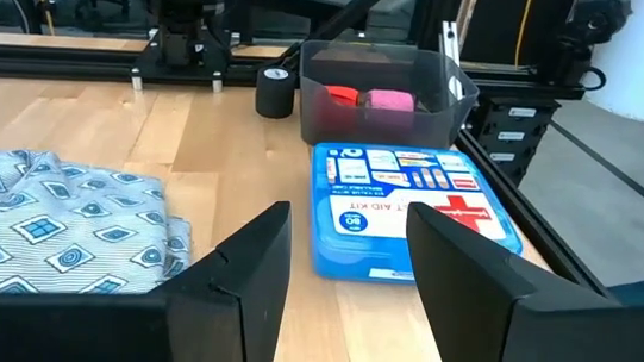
The lateral move that lines the hand up with the grey tray at x=385, y=101 is 7.4 cm to the right.
The grey tray at x=385, y=101 appears at a camera distance of 44.3 cm.
